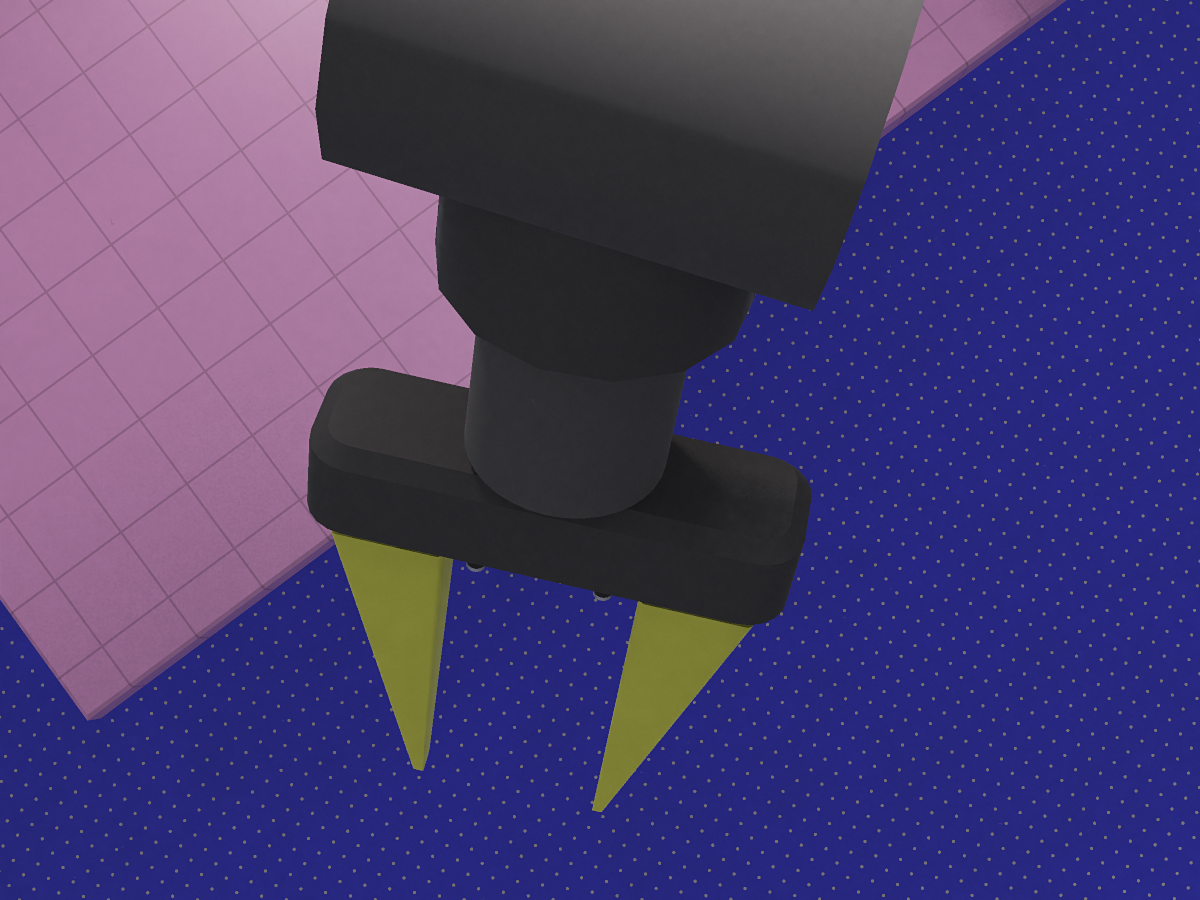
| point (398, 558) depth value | 0.53m |
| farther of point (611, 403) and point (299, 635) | point (299, 635) |
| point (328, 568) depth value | 1.63m |
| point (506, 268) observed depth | 0.42m |
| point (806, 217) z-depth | 0.38m |
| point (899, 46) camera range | 0.36m |
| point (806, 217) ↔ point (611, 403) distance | 0.09m |
